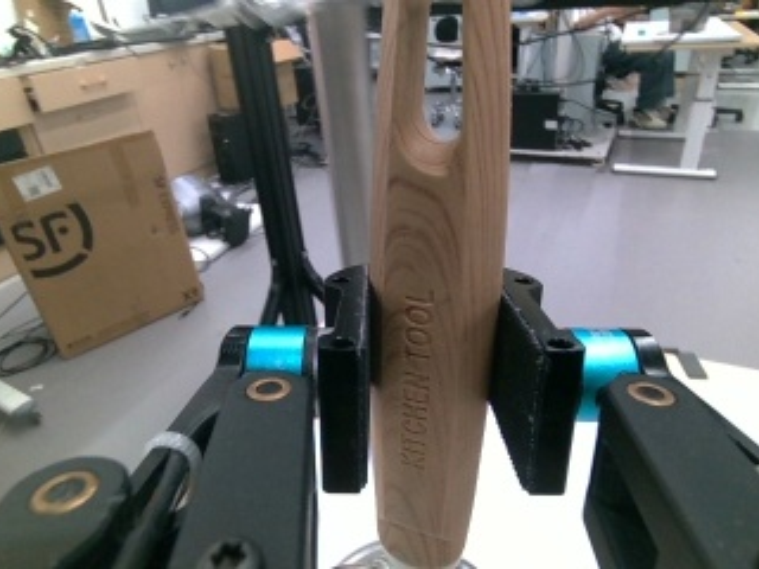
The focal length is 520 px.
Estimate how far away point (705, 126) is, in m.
2.603
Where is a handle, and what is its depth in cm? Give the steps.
Pixel: (437, 228)
Opposite edges: (373, 278), (501, 285)
Size in the image = √((501 − 373)² + (285 − 278)²) = 128 px
Physical size ≈ 2.3 cm
Depth = focal length × physical size / size in the image = 520 × 2.3 / 128 = 9.3 cm
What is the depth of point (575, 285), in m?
1.915
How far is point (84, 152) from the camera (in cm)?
156.4
